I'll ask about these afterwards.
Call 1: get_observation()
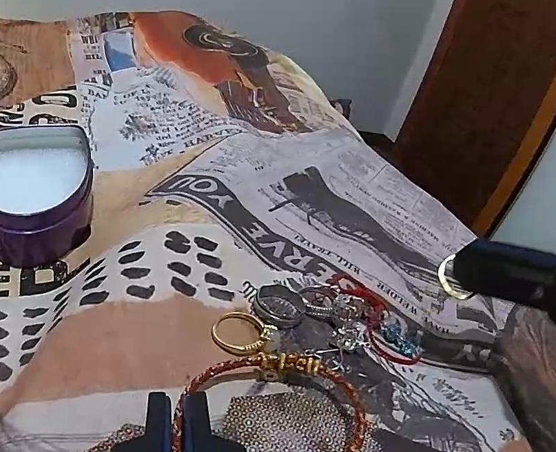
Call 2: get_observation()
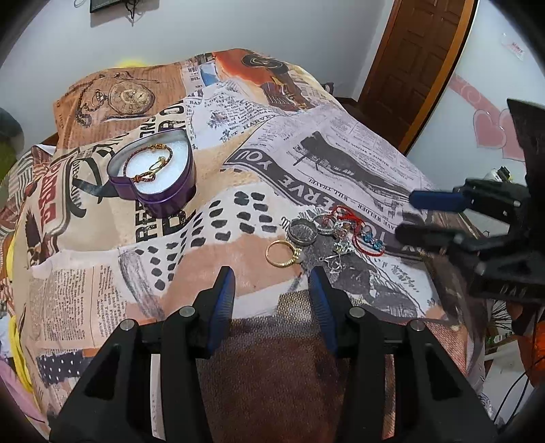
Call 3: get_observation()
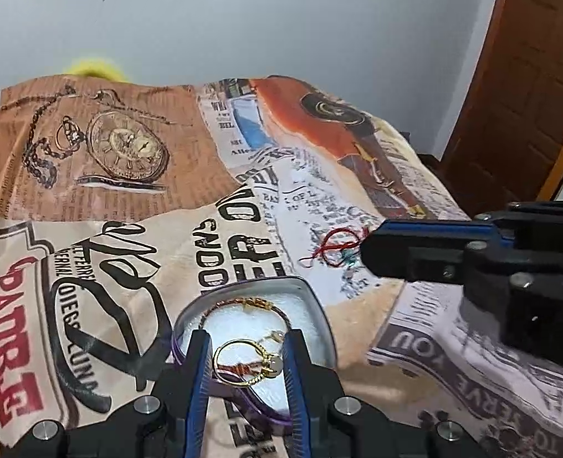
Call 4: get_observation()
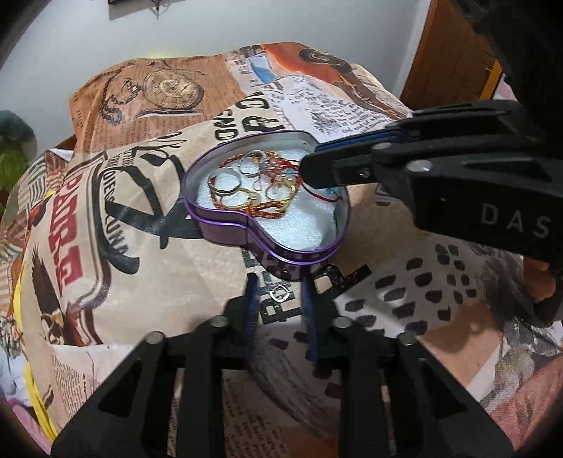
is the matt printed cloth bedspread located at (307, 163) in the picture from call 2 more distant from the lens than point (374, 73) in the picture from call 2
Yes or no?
no
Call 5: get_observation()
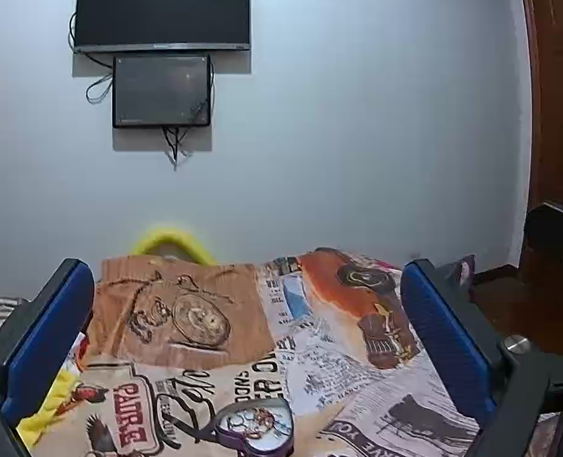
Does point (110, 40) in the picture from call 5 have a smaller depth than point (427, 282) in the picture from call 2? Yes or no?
no
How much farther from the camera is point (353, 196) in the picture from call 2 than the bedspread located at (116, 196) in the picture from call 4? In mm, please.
60 mm
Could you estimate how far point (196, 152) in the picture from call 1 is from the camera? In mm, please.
about 289 mm
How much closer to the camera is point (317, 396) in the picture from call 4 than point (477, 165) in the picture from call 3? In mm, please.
1763 mm
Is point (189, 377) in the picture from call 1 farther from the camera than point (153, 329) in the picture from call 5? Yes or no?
no
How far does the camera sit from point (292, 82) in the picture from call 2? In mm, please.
about 506 mm
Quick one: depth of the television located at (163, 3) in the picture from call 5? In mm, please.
about 1269 mm
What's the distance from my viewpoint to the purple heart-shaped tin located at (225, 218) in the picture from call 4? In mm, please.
about 112 mm
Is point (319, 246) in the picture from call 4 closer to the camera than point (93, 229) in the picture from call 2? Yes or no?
yes
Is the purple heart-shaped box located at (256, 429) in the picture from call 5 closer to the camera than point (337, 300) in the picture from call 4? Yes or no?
no
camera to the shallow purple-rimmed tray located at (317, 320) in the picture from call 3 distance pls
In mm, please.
about 216 mm
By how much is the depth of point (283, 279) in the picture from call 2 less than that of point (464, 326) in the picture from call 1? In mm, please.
70 mm
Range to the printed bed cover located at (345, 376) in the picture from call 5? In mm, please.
about 550 mm
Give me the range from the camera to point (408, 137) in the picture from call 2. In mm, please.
about 994 mm
